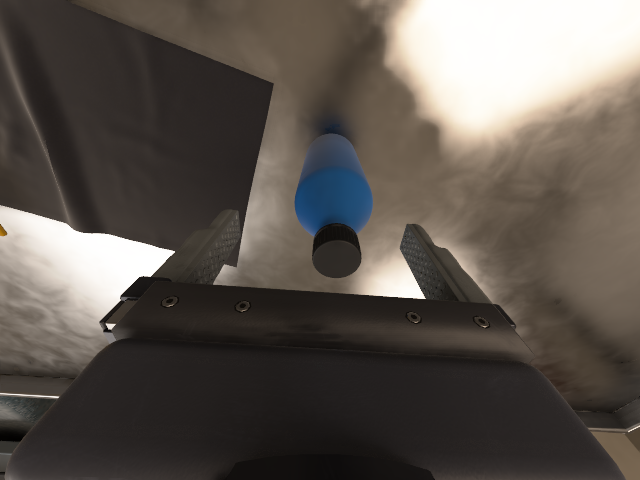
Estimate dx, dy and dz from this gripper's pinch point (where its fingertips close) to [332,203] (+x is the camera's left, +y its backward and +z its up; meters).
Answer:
(-0.007, -0.006, 0.019)

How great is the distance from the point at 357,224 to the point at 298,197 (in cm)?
5.3

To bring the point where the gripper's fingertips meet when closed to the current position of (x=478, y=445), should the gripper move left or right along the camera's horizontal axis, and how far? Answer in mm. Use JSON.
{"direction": "right", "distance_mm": 28}

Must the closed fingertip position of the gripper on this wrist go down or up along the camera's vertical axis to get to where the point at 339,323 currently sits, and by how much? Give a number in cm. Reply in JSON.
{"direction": "down", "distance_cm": 3.0}

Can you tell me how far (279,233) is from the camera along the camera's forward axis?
1.297 ft

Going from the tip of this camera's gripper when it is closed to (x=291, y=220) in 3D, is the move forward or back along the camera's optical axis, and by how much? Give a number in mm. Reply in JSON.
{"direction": "forward", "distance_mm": 217}

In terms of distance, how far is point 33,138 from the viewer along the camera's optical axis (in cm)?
31.9

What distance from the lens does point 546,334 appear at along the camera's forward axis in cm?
52.6

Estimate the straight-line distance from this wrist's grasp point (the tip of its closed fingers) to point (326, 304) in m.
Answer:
0.094

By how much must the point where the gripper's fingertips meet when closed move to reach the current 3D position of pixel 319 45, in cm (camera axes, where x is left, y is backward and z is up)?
(0.2, -9.7, 20.4)

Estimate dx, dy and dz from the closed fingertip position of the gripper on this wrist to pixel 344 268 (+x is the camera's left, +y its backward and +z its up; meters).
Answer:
(-0.014, 0.016, -0.024)

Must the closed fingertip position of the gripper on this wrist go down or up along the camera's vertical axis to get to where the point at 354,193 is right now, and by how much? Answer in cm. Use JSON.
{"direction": "up", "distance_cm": 2.8}

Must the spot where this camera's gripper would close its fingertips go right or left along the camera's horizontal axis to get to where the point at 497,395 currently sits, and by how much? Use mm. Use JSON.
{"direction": "right", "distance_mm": 38}

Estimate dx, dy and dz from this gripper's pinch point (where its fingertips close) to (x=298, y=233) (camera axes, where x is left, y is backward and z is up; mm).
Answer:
(37, -231, 4)

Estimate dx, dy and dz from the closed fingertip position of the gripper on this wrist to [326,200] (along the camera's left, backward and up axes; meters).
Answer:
(-0.003, -0.009, 0.021)

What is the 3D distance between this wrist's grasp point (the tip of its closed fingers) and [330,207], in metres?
0.018

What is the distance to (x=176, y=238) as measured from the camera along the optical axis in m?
0.404

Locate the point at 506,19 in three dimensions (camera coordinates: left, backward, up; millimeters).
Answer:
(-191, -246, 226)

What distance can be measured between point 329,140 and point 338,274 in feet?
0.587

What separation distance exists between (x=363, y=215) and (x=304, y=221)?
4.6cm
